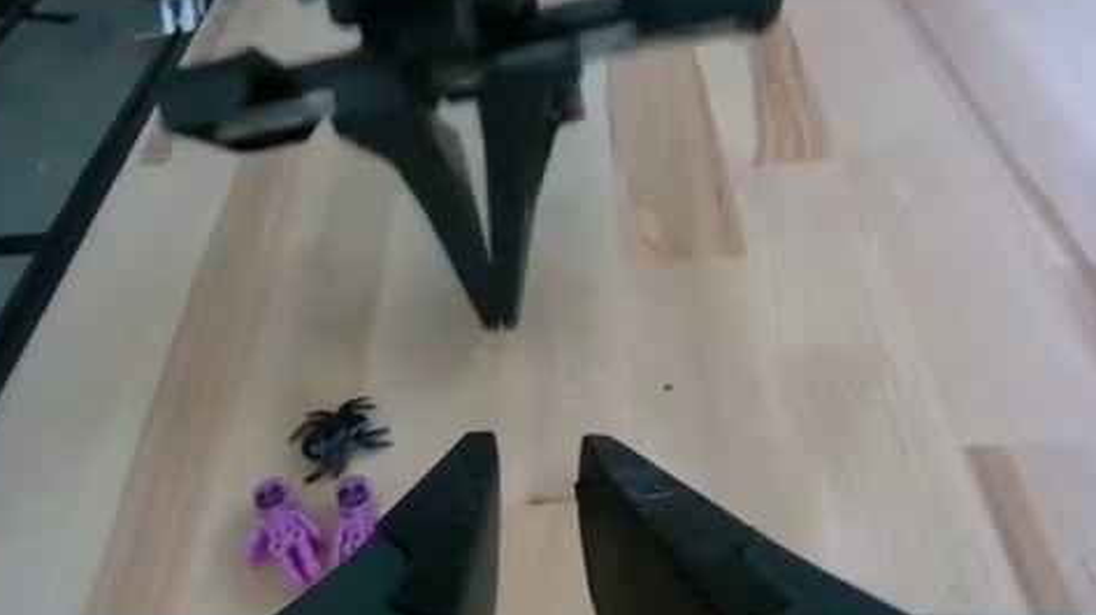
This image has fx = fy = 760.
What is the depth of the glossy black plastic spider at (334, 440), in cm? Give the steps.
Real size ≈ 2.3 cm
Edge pixels: (303, 454), (371, 424)
Apparent size = √((371 − 303)² + (454 − 424)²) = 74 px
Distance = focal length × real size ÷ apparent size = 760 × 2.3 ÷ 74 = 23.6 cm
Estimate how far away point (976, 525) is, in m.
0.194
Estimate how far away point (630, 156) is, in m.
0.307
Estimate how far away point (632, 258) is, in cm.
27.1
